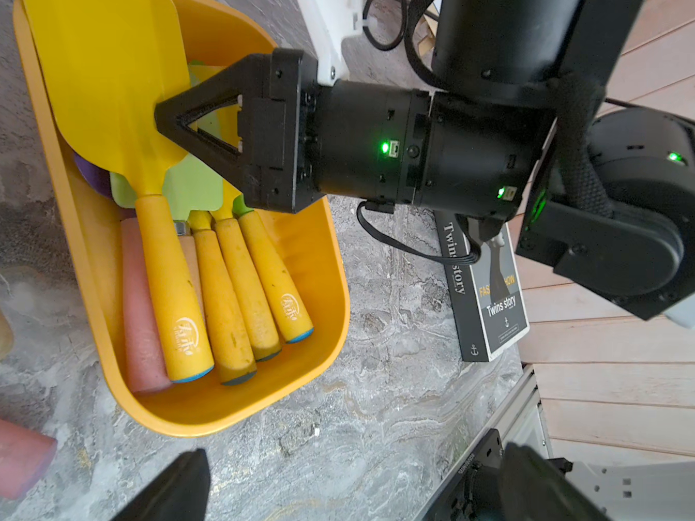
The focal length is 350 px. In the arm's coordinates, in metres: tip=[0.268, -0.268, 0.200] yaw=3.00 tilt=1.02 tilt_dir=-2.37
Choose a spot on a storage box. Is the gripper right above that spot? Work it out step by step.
Storage box: pixel (200, 418)
Spot straight below the gripper: (186, 419)
Gap right in the image: about 0.009 m
Gap up in the image: about -0.001 m
Image right, in the arm's axes = (cos(yaw), sin(yaw)) = (cos(3.00), sin(3.00)) = (-0.990, 0.141)
Image up, in the arm's axes = (-sin(yaw), cos(yaw)) = (-0.141, -0.990)
Move = gap right * image right + gap up * image up = 0.009 * (-0.990, 0.141) + (-0.001) * (-0.141, -0.990) = (-0.009, 0.002) m
New position = tip + move = (0.268, -0.268) + (-0.009, 0.002) = (0.259, -0.266) m
Length of the move = sqrt((-0.009)^2 + 0.002^2) = 0.009 m
Lined up (within 0.02 m)? 0.009 < 0.02, so yes
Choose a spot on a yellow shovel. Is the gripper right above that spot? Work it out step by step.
Yellow shovel: pixel (105, 54)
Spot straight below the gripper: (186, 419)
Gap right in the image: about -0.063 m
Gap up in the image: about 0.164 m
Image right, in the arm's axes = (cos(yaw), sin(yaw)) = (cos(3.00), sin(3.00)) = (-0.990, 0.141)
Image up, in the arm's axes = (-sin(yaw), cos(yaw)) = (-0.141, -0.990)
Move = gap right * image right + gap up * image up = -0.063 * (-0.990, 0.141) + 0.164 * (-0.141, -0.990) = (0.039, -0.171) m
New position = tip + move = (0.268, -0.268) + (0.039, -0.171) = (0.307, -0.439) m
Length of the move = sqrt(0.039^2 + (-0.171)^2) = 0.175 m
Lined up (within 0.02 m)? 0.175 >= 0.02, so no
